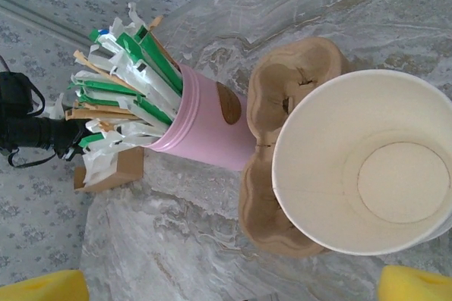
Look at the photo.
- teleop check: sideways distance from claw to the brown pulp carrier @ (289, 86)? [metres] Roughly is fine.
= right 0.07
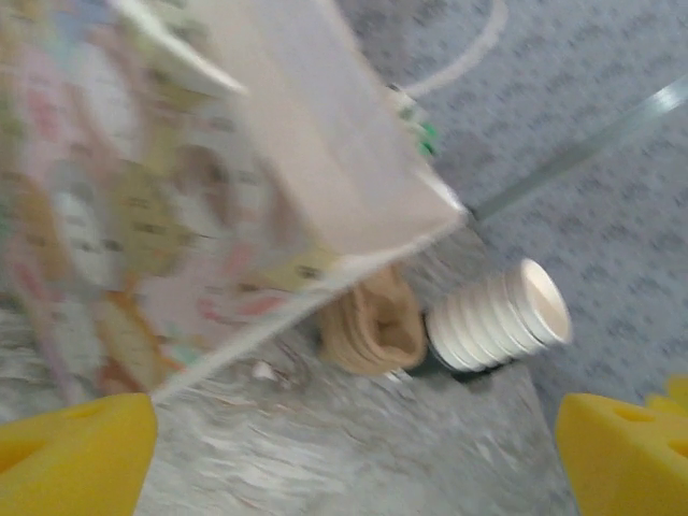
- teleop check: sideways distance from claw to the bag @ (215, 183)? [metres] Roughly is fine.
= left 0.05
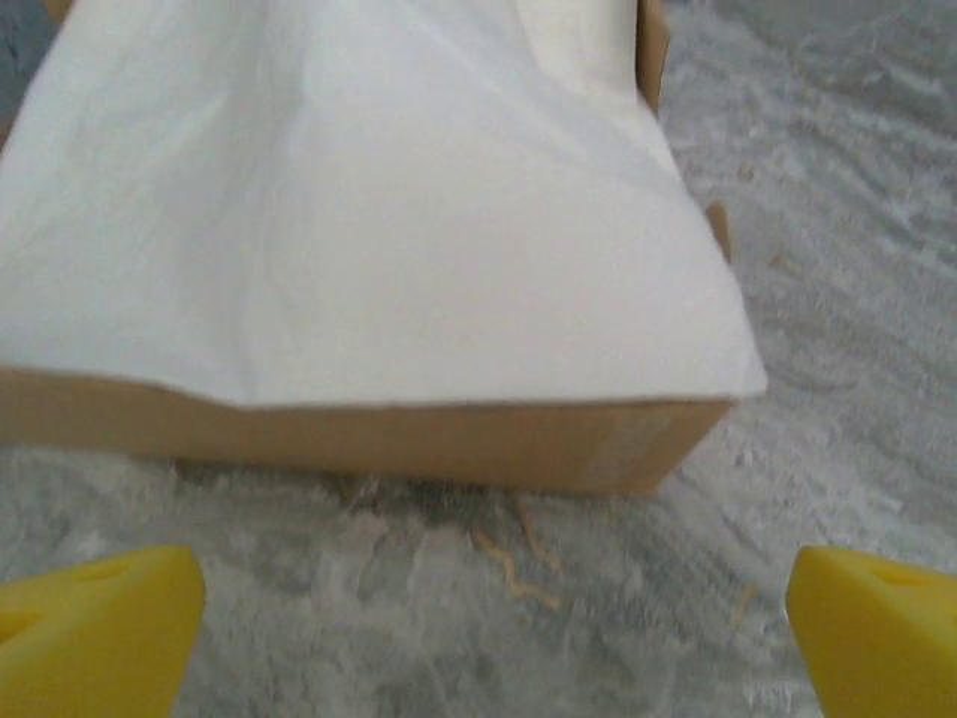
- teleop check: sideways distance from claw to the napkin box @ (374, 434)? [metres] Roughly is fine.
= left 0.03
